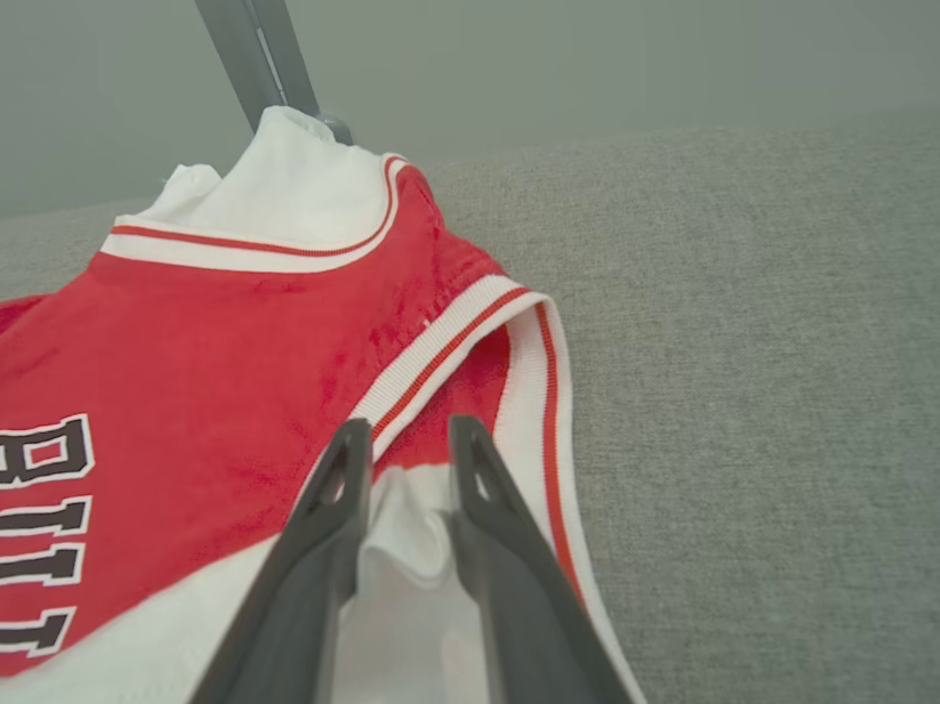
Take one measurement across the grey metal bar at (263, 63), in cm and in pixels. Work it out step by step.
Real size ~ 7.2 cm
Endpoints: (230, 79), (298, 47)
Size in the image = sqrt((298 - 230)**2 + (79 - 47)**2) = 75 px
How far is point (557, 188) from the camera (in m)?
0.236
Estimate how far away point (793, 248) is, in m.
0.190
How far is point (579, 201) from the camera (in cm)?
22.8
